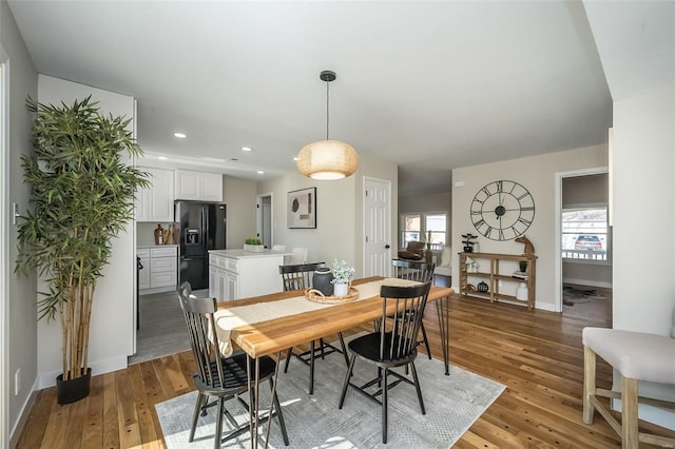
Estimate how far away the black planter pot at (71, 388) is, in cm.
201.4
